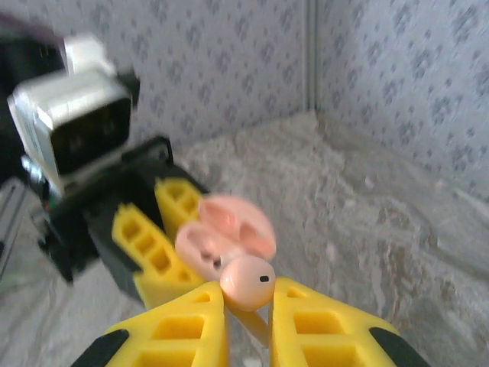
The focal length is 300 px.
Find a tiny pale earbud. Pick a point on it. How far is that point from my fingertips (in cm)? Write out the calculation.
Where the fingertips would meet: at (248, 296), depth ≈ 9.3 cm
Tiny pale earbud: at (247, 280), depth ≈ 8.2 cm
Forward = object depth - fingertip depth = 8.2 - 9.3 = -1.1 cm
Right of the fingertips ≈ -0.1 cm
Down from the fingertips ≈ -0.9 cm
Total distance = sqrt(forward^2 + right^2 + down^2) = sqrt((-1.1)^2 + (-0.1)^2 + (-0.9)^2) = 1.4 cm
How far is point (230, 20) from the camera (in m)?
0.671
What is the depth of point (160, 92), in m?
0.692
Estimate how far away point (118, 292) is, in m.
0.397
